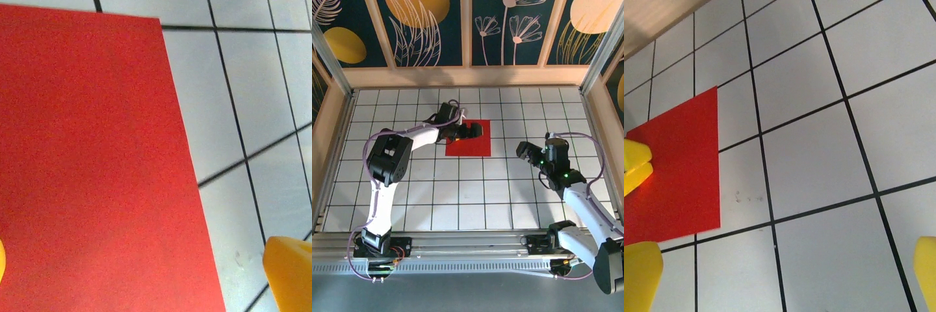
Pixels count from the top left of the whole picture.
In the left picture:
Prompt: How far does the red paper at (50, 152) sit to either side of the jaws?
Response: About 0.035 meters left.

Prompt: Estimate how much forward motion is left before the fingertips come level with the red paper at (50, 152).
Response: Roughly 0.032 meters ahead of the tips.

